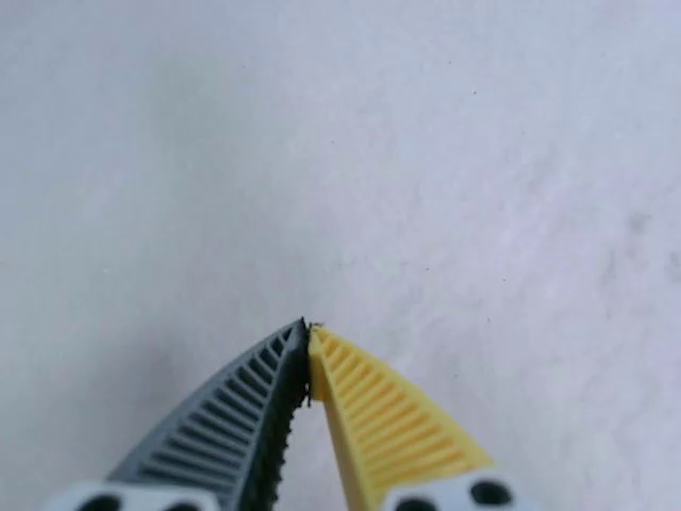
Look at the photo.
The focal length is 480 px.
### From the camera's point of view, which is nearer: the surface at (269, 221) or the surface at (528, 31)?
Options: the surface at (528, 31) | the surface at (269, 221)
the surface at (269, 221)

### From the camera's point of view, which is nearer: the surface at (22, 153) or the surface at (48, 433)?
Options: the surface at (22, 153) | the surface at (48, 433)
the surface at (48, 433)

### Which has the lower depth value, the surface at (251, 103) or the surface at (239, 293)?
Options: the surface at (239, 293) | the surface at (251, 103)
the surface at (239, 293)

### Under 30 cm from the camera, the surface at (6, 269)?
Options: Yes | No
Yes

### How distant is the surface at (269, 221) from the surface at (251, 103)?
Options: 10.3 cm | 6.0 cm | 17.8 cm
6.0 cm

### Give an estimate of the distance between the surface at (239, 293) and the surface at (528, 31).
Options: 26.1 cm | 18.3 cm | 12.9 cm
18.3 cm

